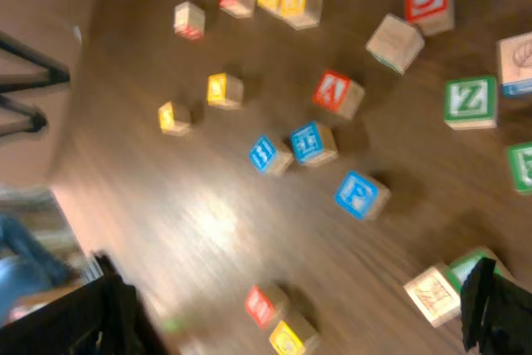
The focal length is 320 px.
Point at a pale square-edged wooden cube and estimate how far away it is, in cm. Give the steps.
Location: (397, 42)
Endpoints: (376, 30), (414, 56)
Span in the image = sqrt((414 - 376)^2 + (56 - 30)^2) = 46 px
True span ≈ 3.9 cm
Depth = focal length * true span / span in the image = 320 * 3.9 / 46 = 27.1 cm
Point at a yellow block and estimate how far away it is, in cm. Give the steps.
Location: (218, 79)
Endpoints: (217, 74), (217, 102)
Span in the image = 102 - 74 = 28 px
True span ≈ 3.4 cm
Depth = focal length * true span / span in the image = 320 * 3.4 / 28 = 38.9 cm
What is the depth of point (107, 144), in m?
0.617
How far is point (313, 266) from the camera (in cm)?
32.8
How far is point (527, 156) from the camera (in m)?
0.202
